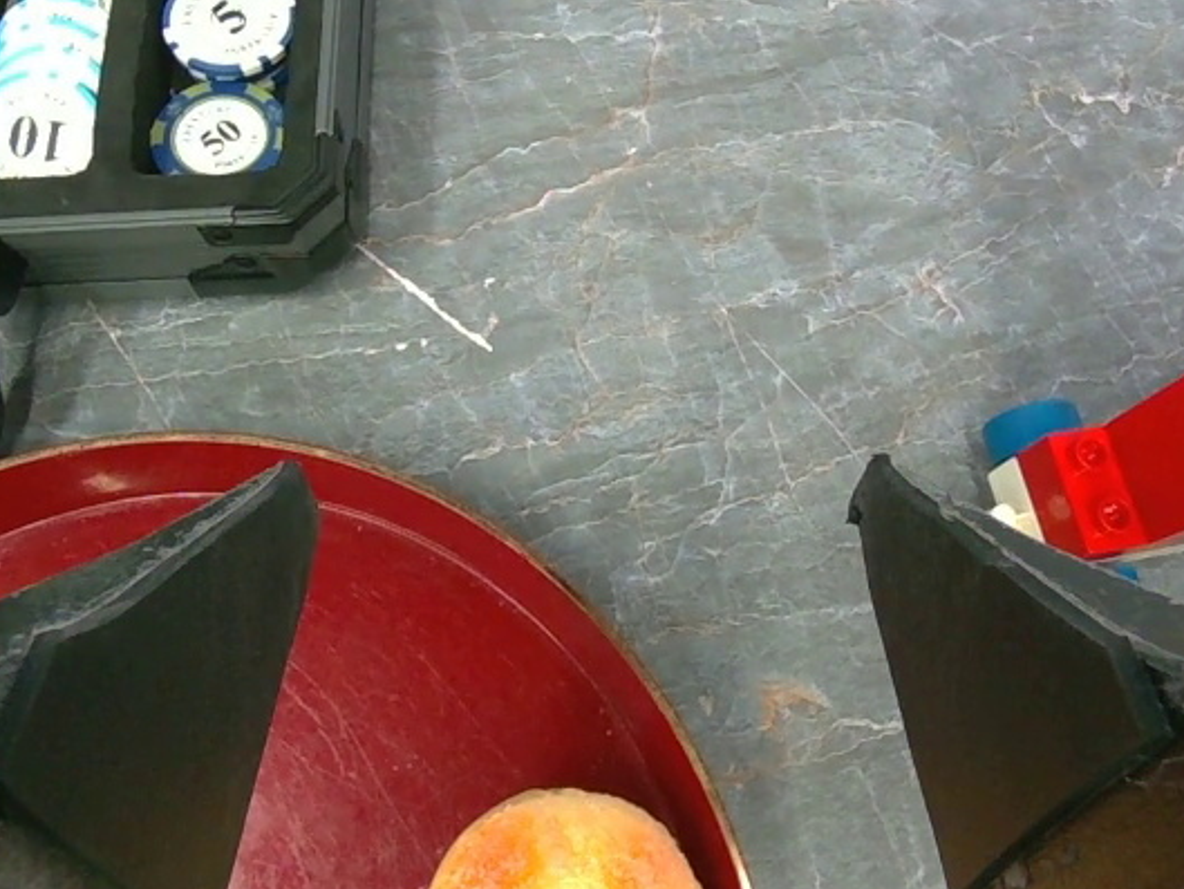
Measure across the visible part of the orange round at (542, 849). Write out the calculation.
Actual size: about 5.4 cm
Edge pixels: (448, 849), (681, 849)
Apparent size = 681 - 448 = 233 px
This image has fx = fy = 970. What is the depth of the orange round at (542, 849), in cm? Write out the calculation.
Depth = focal length * actual size / apparent size = 970 * 5.4 / 233 = 22.5 cm
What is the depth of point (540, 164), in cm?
32.8
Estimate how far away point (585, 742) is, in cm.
25.4
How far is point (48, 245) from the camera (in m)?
0.264
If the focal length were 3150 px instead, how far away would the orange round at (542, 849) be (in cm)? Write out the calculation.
Depth = focal length * actual size / apparent size = 3150 * 5.4 / 233 = 73.0 cm
